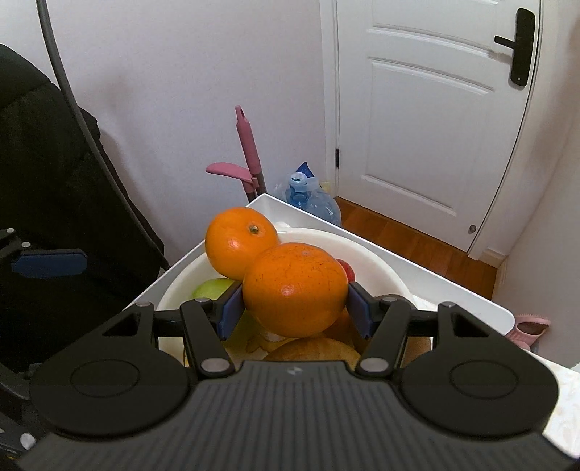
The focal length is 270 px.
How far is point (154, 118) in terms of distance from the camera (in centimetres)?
57.6

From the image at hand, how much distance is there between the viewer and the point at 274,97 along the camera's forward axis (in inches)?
35.07

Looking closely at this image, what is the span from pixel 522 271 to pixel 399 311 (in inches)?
41.08

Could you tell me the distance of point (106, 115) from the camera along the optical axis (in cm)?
46.6

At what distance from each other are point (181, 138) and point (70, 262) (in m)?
0.609

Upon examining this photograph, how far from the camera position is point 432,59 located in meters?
0.739

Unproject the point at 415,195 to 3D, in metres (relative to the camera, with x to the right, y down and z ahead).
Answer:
(0.566, -0.129, 1.167)

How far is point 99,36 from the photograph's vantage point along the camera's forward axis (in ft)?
1.164

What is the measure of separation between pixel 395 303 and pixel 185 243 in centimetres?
83.7

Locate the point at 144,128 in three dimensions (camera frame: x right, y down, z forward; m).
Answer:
(-0.367, -0.232, 0.565)

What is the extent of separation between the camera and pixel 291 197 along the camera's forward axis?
2.813 ft

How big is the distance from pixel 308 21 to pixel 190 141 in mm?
658

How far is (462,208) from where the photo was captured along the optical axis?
102.9 cm

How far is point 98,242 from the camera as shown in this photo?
407 mm

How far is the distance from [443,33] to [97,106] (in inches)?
41.16

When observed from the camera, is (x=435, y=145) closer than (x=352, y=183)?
Yes

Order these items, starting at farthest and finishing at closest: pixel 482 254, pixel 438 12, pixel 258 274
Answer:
pixel 482 254
pixel 438 12
pixel 258 274

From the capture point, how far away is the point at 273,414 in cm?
4.2

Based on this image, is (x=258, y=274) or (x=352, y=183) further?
(x=352, y=183)

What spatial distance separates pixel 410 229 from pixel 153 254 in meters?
1.210

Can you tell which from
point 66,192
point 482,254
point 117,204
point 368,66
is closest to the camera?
point 66,192

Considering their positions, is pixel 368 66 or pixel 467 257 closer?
pixel 368 66

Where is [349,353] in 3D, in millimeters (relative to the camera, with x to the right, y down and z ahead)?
(31, 72, 133)
